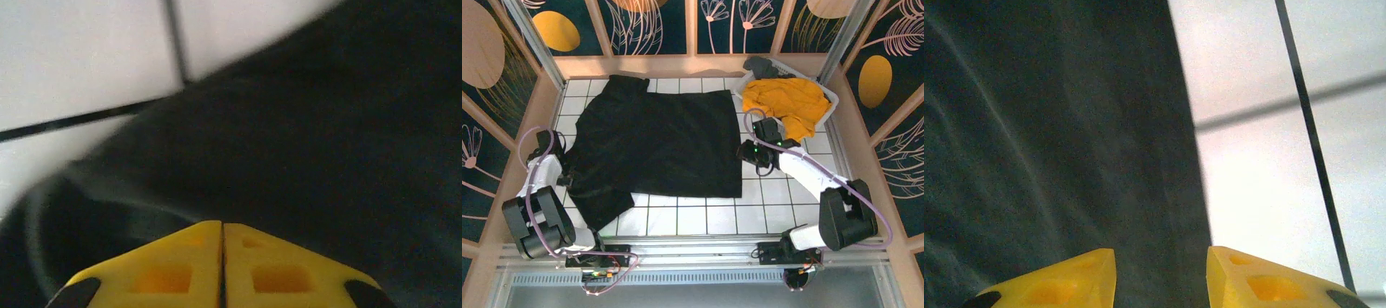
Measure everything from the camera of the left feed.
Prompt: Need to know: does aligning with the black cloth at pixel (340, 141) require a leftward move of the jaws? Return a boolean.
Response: false

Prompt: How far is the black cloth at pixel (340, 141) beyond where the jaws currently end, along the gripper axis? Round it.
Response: 6cm or so.

